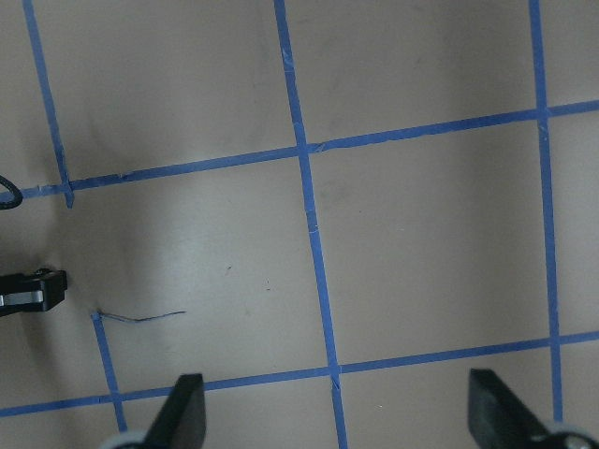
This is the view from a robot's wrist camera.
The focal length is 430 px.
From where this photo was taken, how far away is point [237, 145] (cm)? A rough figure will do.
44 centimetres
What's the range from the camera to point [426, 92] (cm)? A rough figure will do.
43 centimetres
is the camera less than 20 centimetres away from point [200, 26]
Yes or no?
no
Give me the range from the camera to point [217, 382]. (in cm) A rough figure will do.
48 centimetres
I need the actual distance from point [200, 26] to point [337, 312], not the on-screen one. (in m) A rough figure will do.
0.32 metres
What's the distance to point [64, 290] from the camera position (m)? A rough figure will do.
0.44 metres
